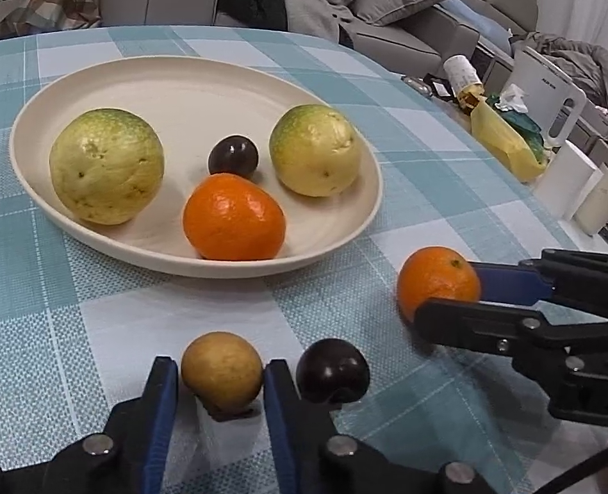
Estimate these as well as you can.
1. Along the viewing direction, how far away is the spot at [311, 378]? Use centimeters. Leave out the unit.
15.7
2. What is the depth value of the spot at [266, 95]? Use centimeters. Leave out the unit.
32.4
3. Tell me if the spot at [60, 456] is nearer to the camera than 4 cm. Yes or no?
No
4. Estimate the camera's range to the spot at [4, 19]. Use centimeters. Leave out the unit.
118.5
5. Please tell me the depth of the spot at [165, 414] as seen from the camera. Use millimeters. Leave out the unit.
95
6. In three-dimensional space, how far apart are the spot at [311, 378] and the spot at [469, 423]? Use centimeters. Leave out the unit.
10.5
